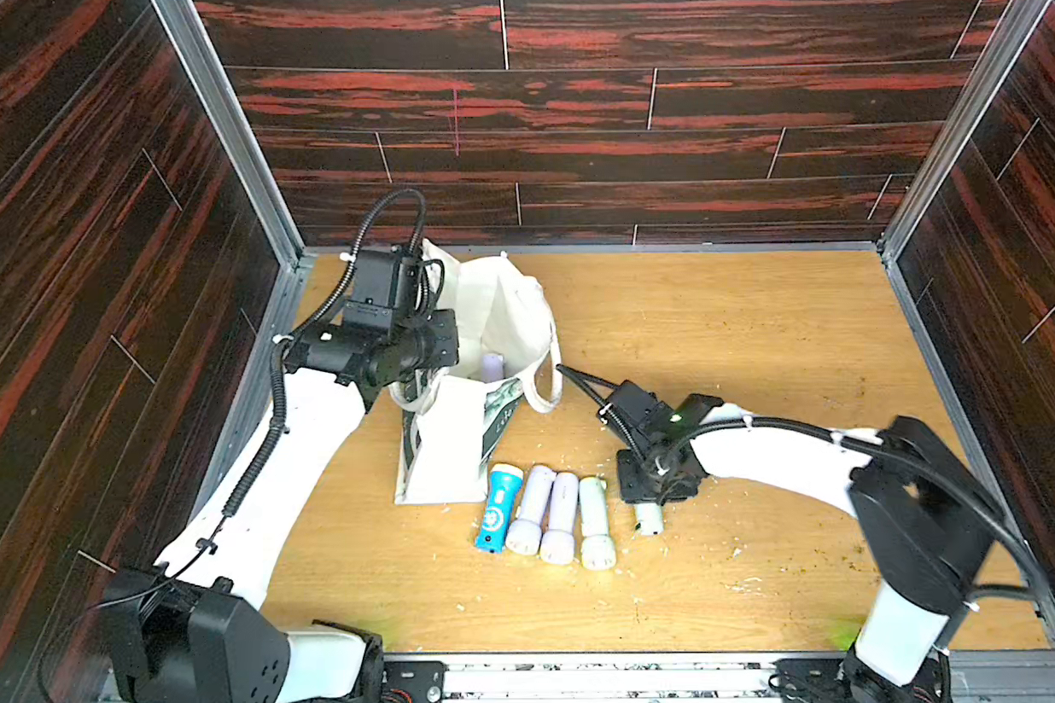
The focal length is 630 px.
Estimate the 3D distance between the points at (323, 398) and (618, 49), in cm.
66.8
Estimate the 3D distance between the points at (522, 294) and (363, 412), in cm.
37.7
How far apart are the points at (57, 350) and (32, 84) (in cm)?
28.2
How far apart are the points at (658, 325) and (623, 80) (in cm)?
41.3
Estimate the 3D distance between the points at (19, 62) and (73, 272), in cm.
22.2
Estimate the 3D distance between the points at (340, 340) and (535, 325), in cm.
39.5
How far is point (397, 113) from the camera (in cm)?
100.1
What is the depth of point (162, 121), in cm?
86.9
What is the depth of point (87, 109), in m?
0.73
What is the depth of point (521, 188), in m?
1.13
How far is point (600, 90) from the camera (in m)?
0.99
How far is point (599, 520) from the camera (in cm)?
85.8
